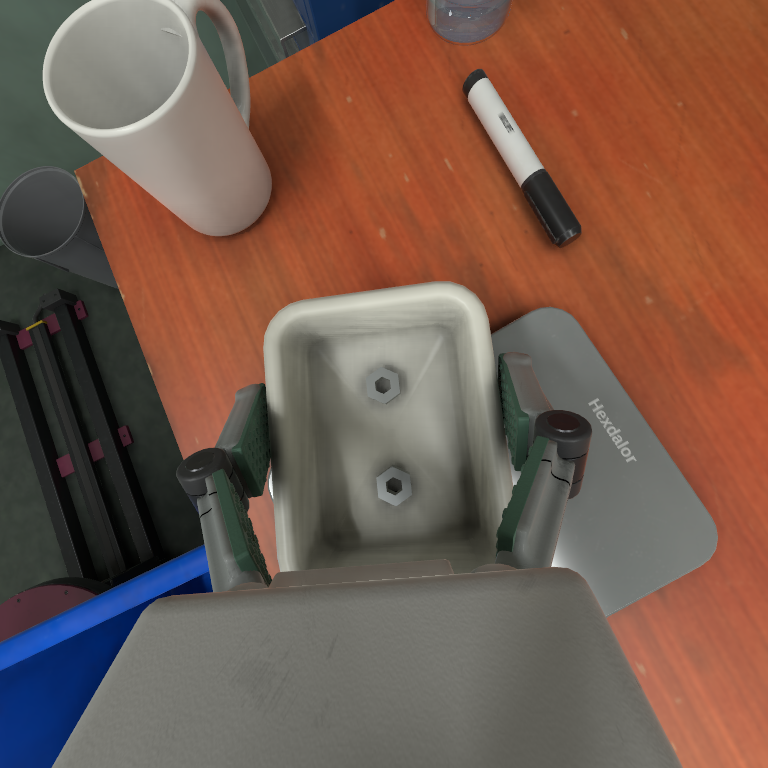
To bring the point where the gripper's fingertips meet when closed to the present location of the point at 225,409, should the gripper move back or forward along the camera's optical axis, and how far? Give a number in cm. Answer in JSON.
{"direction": "forward", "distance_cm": 8.1}

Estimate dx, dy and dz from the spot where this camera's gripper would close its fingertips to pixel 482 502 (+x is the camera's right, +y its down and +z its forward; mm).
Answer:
(45, 47, -7)

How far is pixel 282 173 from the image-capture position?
25.6cm

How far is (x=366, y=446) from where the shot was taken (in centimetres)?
17.6

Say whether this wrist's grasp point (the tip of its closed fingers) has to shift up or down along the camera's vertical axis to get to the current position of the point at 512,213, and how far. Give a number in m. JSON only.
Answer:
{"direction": "up", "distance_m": 0.124}

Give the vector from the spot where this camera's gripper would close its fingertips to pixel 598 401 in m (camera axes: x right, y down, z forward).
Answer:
(0.128, 0.005, 0.042)

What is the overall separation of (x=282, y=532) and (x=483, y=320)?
0.398ft

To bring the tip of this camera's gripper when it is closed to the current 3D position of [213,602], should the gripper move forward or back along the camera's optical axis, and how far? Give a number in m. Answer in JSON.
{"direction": "back", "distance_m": 0.100}

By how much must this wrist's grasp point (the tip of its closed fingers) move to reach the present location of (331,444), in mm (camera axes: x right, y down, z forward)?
(-27, 26, 20)

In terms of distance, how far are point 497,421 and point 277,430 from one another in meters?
0.092

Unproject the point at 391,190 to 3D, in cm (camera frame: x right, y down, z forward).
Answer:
(0.5, -14.1, 24.6)

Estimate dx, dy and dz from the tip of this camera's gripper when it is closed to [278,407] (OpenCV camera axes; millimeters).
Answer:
(-45, 4, -12)

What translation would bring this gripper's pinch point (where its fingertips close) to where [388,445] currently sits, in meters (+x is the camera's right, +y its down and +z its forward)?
(0.003, 0.026, 0.017)

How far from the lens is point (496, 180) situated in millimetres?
240

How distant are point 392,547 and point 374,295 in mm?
118

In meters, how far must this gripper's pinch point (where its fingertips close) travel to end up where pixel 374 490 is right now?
0.051

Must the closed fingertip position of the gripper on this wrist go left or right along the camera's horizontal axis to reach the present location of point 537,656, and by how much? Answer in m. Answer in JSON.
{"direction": "right", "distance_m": 0.021}

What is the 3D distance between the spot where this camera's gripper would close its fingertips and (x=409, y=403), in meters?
0.024

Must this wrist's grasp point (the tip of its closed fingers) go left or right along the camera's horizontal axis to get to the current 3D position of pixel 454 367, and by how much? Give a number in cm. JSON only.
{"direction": "right", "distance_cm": 3.7}

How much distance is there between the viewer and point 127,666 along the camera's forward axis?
0.167ft
